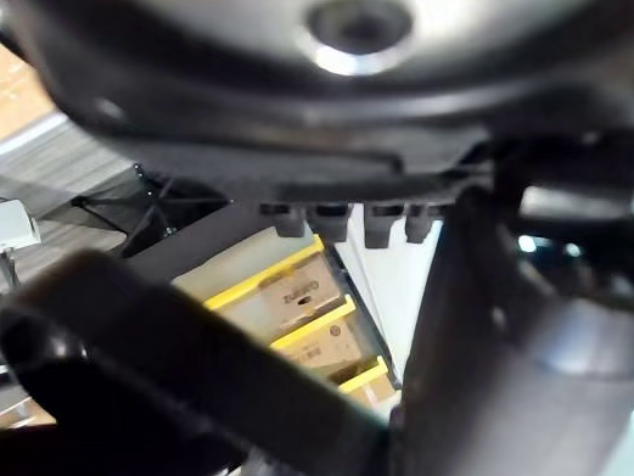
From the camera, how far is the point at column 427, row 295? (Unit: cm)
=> 6.6cm.
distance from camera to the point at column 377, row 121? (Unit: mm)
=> 49mm.
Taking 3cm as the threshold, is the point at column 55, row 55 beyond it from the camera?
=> Yes.
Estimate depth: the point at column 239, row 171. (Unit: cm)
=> 6.2cm.
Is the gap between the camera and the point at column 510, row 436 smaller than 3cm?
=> No.
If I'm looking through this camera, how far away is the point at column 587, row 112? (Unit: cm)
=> 4.5cm.
